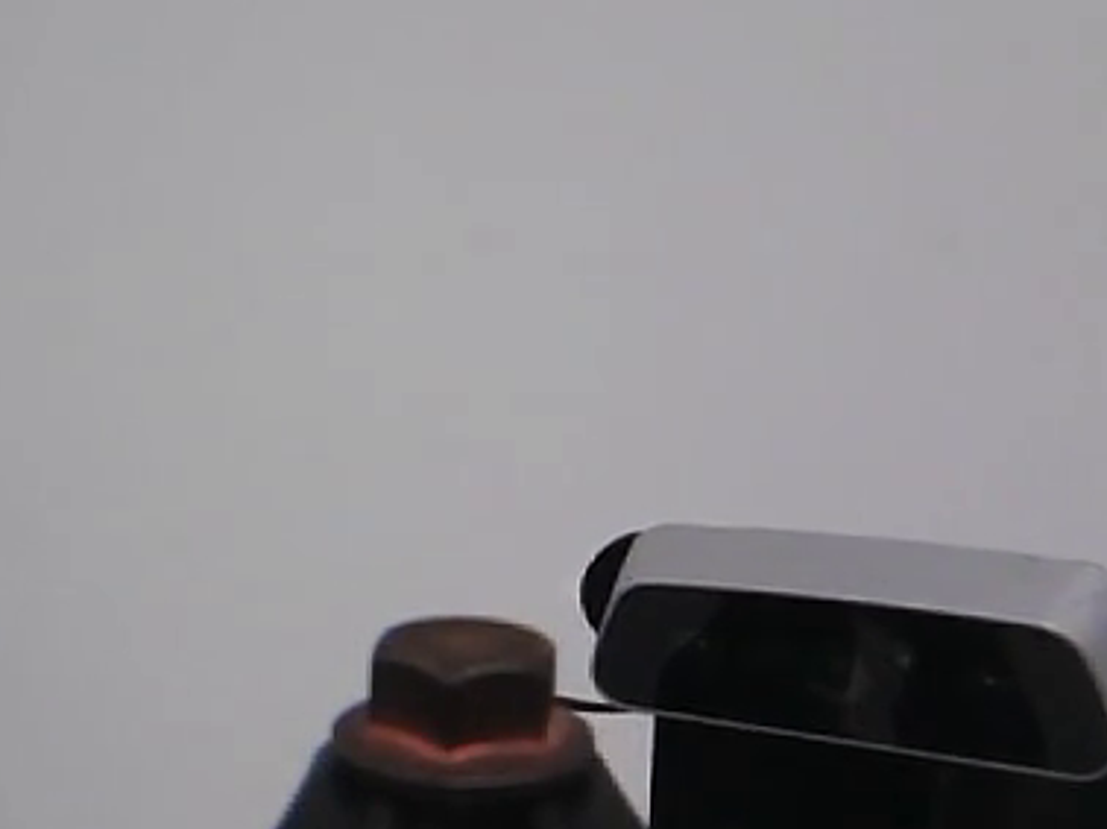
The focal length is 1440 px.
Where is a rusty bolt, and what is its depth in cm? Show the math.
Position in the image: (458, 689)
Edge pixels: (370, 681), (554, 681)
Apparent span = 554 - 370 = 184 px
True span: about 1.4 cm
Distance = focal length * true span / apparent span = 1440 * 1.4 / 184 = 11.0 cm
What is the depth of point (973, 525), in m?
0.592
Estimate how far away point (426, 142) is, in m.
0.626
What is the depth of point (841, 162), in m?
0.586
